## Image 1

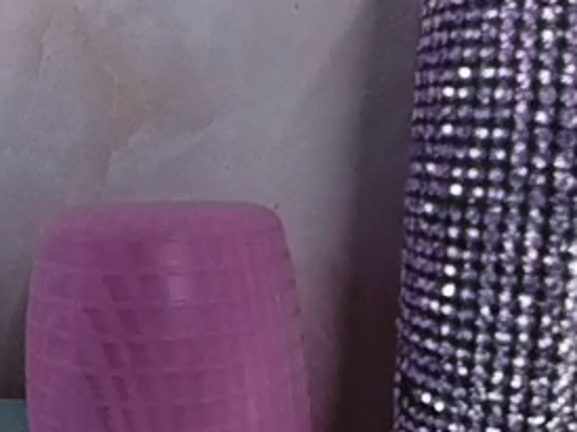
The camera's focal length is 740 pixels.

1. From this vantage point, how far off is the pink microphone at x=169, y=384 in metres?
0.092 m.
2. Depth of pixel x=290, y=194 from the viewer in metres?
0.128 m.
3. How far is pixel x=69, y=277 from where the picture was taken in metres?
0.094 m.
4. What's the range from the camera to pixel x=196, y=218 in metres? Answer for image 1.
0.097 m.
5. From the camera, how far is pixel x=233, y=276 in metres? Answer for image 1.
0.095 m.
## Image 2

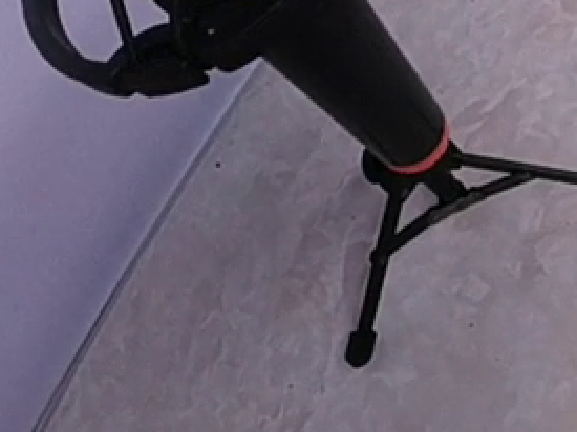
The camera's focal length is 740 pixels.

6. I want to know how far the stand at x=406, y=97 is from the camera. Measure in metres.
0.259 m.
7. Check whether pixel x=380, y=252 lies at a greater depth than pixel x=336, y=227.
No.
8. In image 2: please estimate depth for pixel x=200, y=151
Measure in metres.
0.613 m.
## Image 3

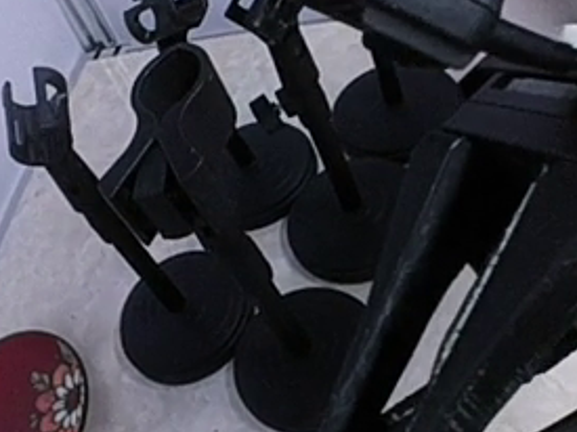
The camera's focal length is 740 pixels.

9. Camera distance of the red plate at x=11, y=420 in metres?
0.565 m.
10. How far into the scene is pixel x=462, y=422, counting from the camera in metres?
0.121 m.
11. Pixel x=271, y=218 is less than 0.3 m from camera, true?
No.
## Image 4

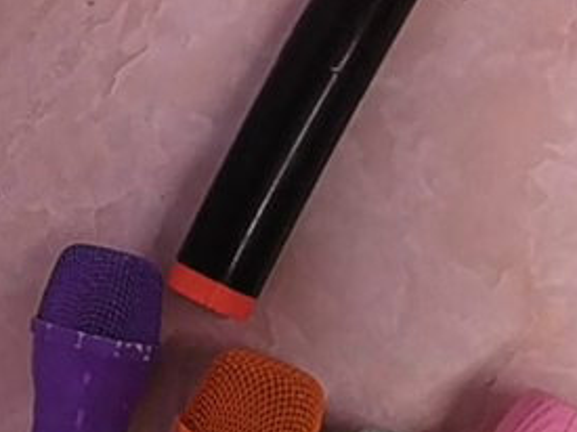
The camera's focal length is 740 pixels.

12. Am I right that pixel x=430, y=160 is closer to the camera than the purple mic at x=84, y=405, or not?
No.
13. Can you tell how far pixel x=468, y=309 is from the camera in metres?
0.264 m.
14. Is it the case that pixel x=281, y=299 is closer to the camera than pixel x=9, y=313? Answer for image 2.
Yes.
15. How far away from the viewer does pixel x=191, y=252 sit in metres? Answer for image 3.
0.595 m.
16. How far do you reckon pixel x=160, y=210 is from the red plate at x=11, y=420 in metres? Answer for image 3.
0.333 m.
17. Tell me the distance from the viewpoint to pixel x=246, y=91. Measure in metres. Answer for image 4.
0.302 m.
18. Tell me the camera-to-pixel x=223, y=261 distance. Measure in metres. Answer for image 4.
0.254 m.
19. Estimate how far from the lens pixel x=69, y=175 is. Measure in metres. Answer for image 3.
0.439 m.
